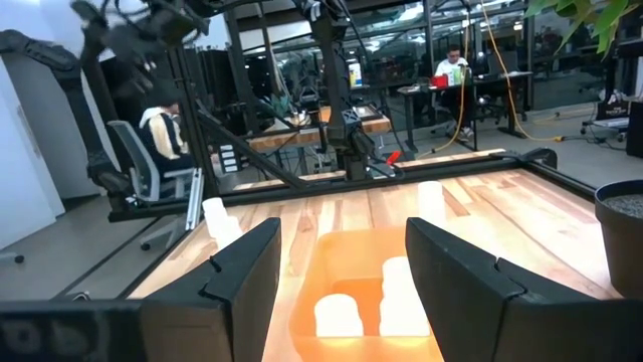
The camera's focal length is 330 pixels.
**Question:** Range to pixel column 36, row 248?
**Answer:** 3106 millimeters

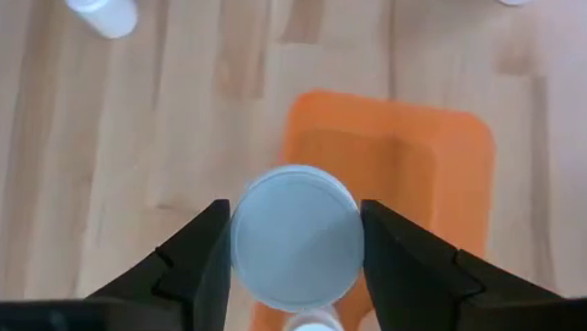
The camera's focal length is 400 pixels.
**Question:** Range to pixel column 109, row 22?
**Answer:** 300 millimeters

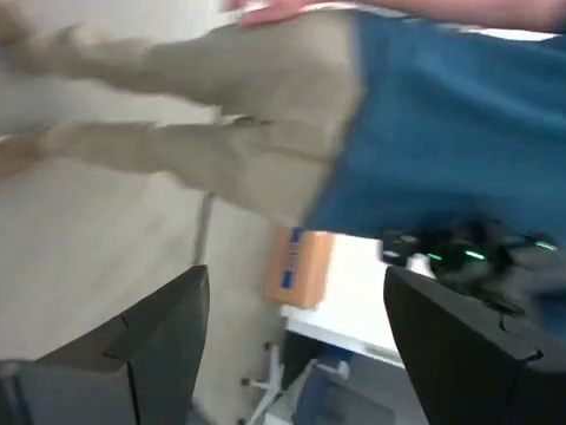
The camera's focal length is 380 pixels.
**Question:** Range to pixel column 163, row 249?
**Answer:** 1452 millimeters

